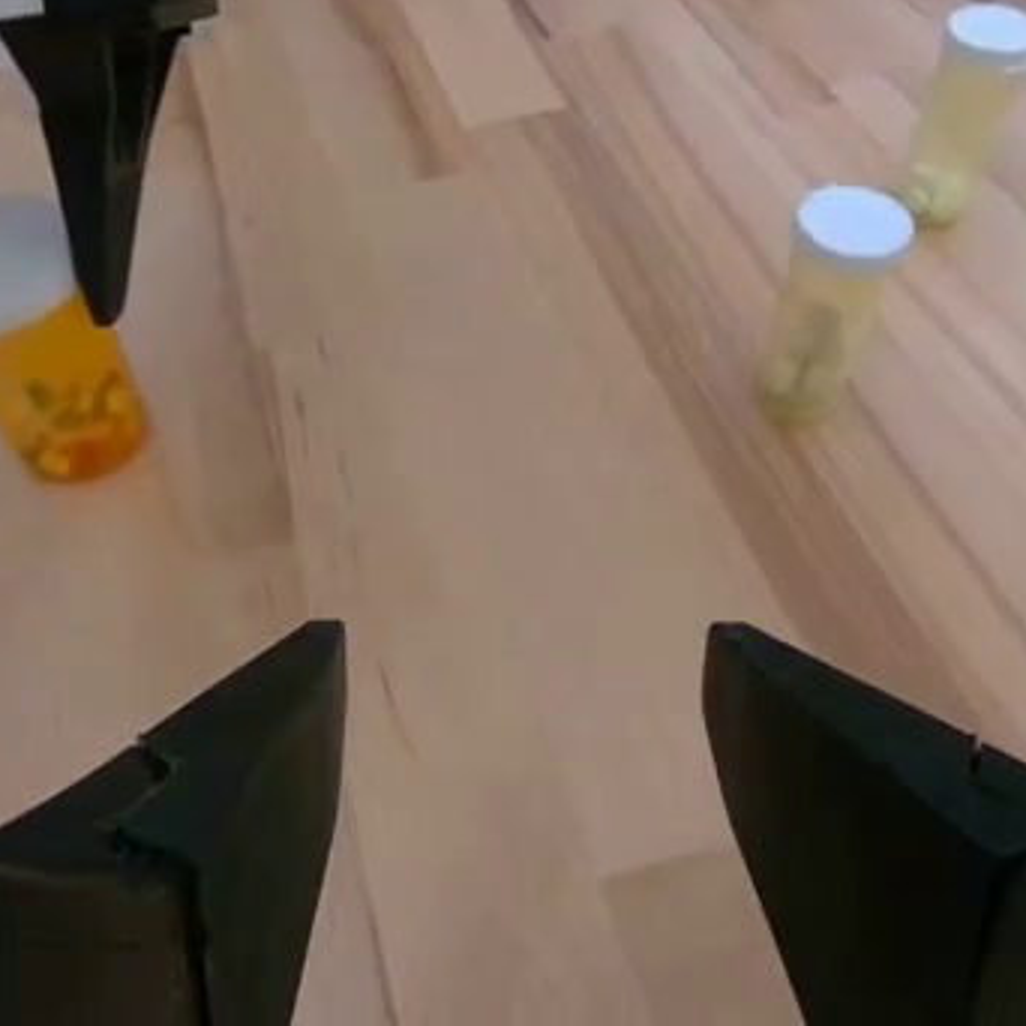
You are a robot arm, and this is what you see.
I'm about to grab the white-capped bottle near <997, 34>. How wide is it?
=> 22 millimetres
